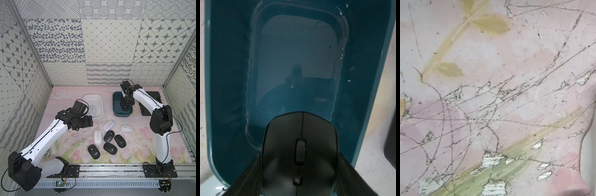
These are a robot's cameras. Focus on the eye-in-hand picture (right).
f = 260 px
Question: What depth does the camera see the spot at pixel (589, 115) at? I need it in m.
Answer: about 0.242 m

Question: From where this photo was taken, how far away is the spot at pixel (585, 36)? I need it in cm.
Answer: about 22.6 cm

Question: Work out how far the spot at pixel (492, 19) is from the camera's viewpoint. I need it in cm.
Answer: about 22.9 cm

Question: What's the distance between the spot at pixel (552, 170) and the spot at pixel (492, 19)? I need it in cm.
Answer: about 14.4 cm

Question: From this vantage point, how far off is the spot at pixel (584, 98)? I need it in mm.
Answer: about 239 mm

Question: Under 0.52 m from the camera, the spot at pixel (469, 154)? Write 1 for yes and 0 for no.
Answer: 1

